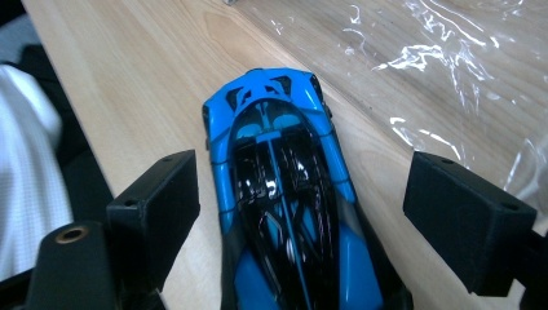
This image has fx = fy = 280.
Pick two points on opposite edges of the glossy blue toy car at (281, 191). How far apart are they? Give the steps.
Actual size ≈ 6.1 cm
Endpoints: (217, 198), (351, 185)
Size in pixels = sqrt((351 - 217)^2 + (198 - 185)^2) = 135 px
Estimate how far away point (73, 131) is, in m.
0.24
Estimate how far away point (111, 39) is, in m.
0.24
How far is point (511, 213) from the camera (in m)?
0.06
